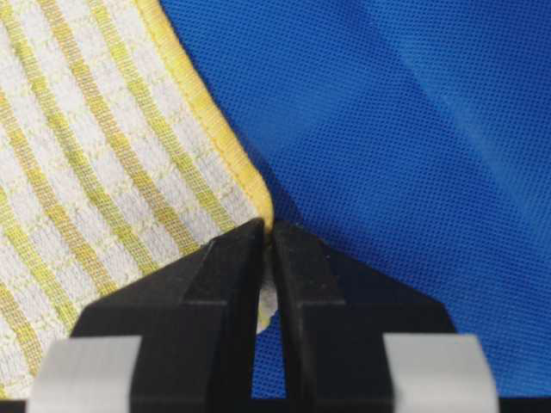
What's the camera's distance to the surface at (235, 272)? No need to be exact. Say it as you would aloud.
ten centimetres
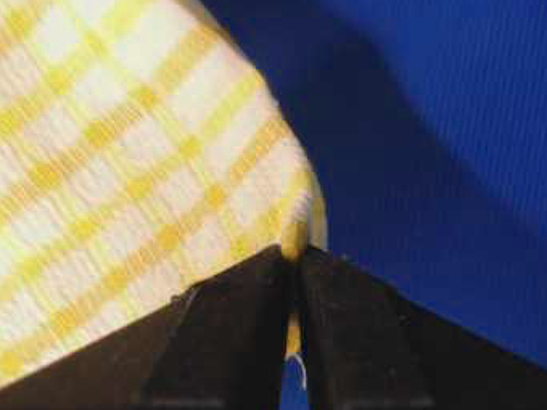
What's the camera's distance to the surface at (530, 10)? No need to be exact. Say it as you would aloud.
twenty-one centimetres
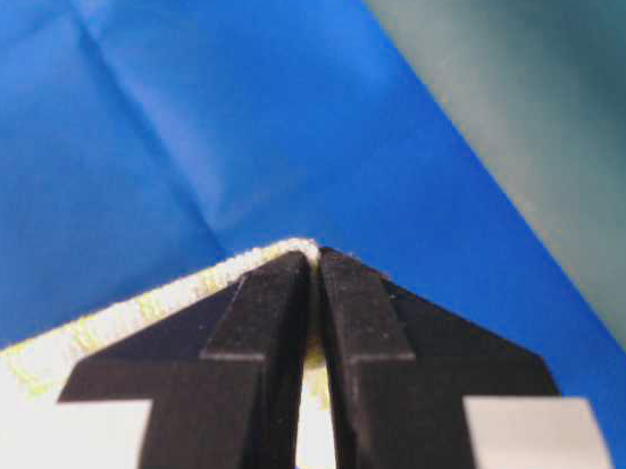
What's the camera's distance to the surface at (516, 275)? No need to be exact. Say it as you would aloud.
thirty centimetres
